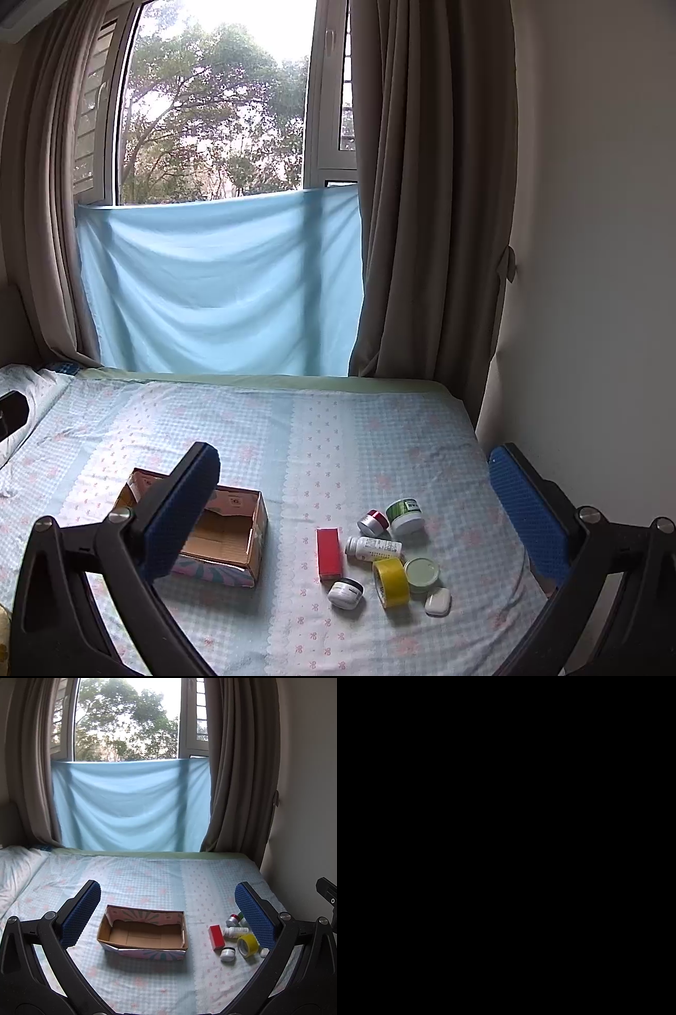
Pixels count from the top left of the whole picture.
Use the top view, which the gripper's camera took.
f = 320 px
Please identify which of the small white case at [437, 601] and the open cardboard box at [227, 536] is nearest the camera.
The small white case
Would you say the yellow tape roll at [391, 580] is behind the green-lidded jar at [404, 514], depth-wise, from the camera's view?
No
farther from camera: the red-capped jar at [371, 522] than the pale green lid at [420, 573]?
Yes
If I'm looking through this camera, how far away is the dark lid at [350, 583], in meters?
~0.435 meters
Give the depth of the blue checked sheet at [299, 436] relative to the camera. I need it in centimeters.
~83.6 centimeters
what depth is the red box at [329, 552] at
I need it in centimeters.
~49.9 centimeters
